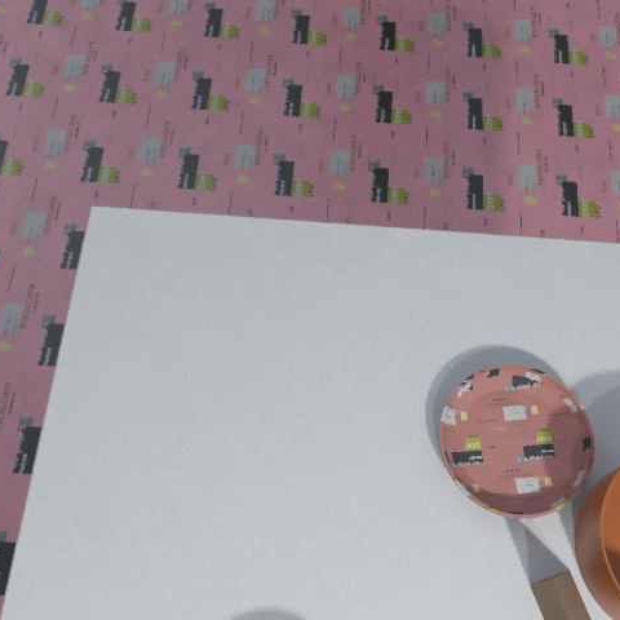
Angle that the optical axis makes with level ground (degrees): 67°
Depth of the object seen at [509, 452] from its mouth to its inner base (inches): 0.6 inches
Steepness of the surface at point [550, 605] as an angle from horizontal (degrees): 90°
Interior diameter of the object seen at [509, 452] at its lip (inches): 4.5 inches
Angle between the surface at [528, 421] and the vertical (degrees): 90°
